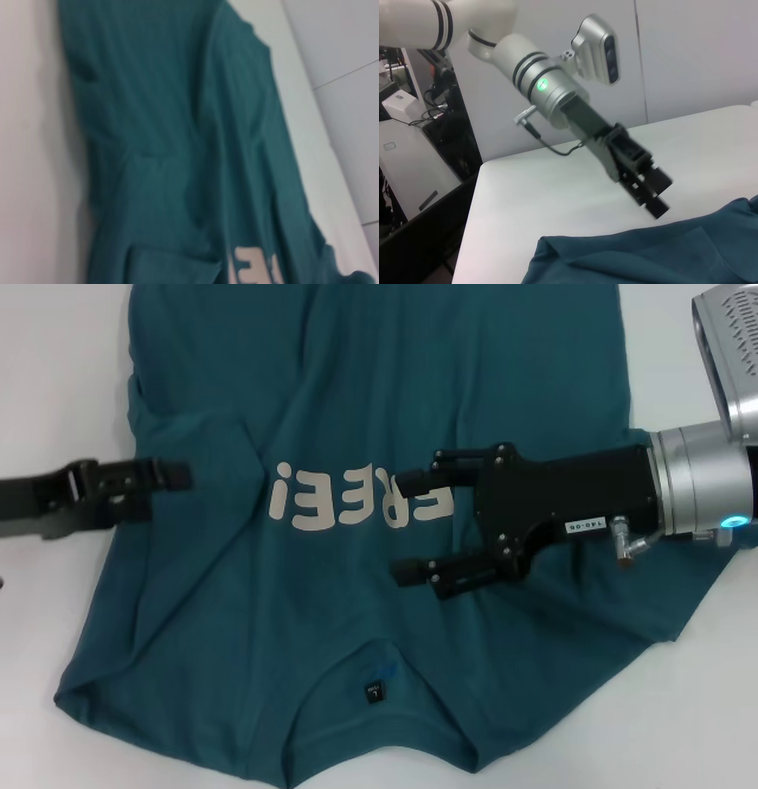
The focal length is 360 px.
(1) how far away is the wall located at <687, 59> from the camera in this shot
[a] 387.6 centimeters
[b] 182.9 centimeters
[c] 86.3 centimeters
Solution: [c] 86.3 centimeters
(2) Is the camera closer to the spot at <548, 227> than to the spot at <668, 269>?
[a] No
[b] Yes
Solution: [a] No
(3) How do the spot at <677, 62> and the spot at <593, 244> compare, which is closer to the camera?
[a] the spot at <677, 62>
[b] the spot at <593, 244>
Solution: [b] the spot at <593, 244>
(4) Ranking the spot at <570, 173> and the spot at <472, 166> by distance from the camera, which comes out farther?
[a] the spot at <570, 173>
[b] the spot at <472, 166>
Solution: [b] the spot at <472, 166>
(5) camera to the spot at <649, 272> distance pls
[a] 22.6 centimeters
[b] 37.5 centimeters
Solution: [b] 37.5 centimeters
